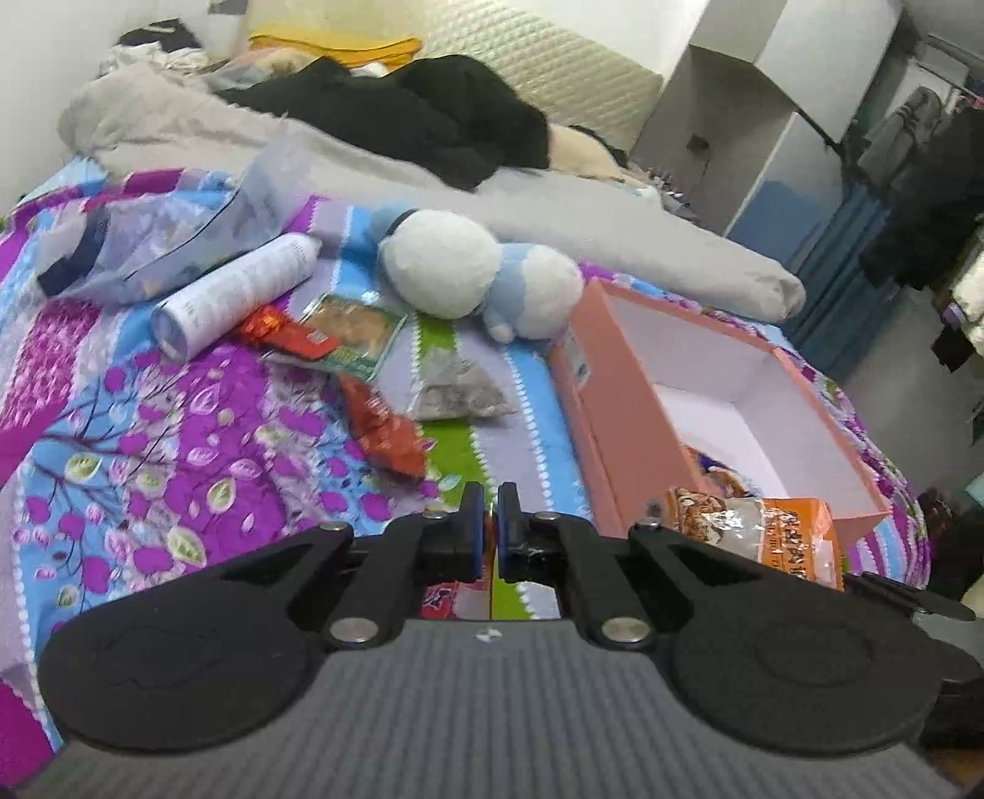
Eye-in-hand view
To get the pink box located at (681,373) out of the picture by the longest sideways route, do I slide it left or right?
Answer: left
Treated as a south-up map, would the red foil snack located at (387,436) lie to the north of the plush toy?
Answer: yes
Discarding the one that sits higher in the picture, which of the red foil snack or the plush toy is kept?
Answer: the red foil snack
